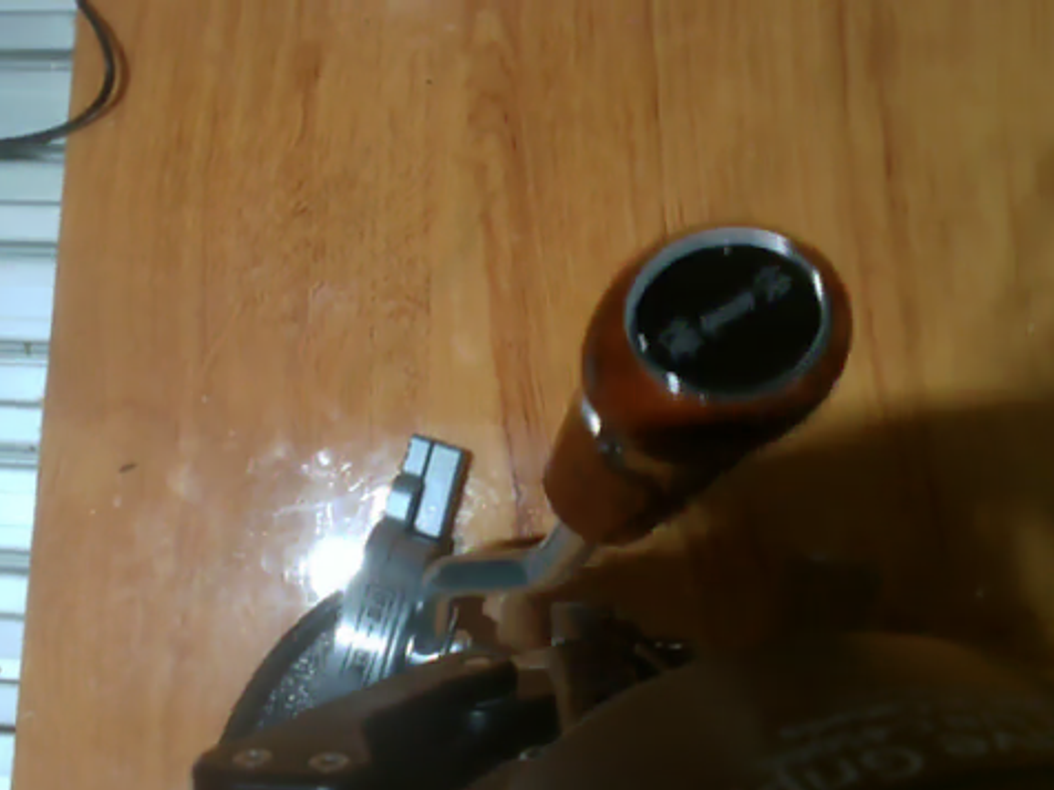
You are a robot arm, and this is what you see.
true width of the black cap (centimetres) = 3
